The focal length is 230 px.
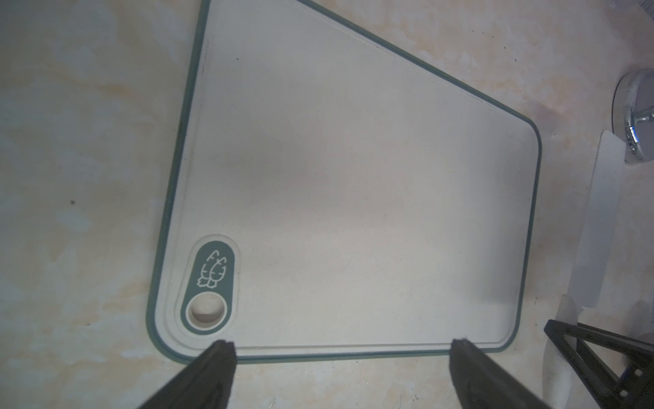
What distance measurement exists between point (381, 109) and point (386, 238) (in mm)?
118

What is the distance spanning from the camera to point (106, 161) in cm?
15.0

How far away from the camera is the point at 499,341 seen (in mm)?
294

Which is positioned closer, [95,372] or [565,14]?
[95,372]

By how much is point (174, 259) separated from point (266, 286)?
0.069 meters

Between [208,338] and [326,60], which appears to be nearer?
[208,338]

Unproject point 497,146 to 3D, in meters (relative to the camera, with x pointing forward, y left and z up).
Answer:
(0.286, -0.209, 0.075)

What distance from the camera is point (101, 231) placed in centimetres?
15.0

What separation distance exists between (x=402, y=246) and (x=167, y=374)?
218mm

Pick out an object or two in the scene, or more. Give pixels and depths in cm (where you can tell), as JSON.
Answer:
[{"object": "knife", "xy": [598, 219]}, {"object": "board", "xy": [354, 195], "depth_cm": 21.5}]

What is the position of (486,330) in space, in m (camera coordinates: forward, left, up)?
(0.284, -0.194, -0.140)

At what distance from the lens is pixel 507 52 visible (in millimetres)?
293

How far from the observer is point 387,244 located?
22.9 cm

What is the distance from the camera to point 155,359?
16.2cm

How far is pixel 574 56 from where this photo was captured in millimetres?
349

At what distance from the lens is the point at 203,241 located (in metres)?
0.170

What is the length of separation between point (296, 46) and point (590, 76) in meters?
0.485

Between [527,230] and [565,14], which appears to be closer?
[527,230]
